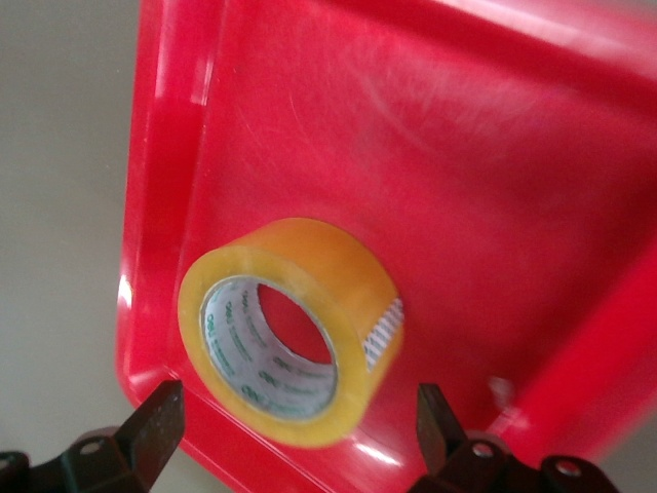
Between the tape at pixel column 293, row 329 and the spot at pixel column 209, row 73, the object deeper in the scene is the tape at pixel column 293, row 329.
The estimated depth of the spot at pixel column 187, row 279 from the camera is 8 in.
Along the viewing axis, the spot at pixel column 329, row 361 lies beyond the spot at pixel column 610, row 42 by 5 in.
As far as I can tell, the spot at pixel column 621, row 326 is 6 in from the camera.
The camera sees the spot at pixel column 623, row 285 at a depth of 6 in.
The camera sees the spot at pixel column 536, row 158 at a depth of 6 in.
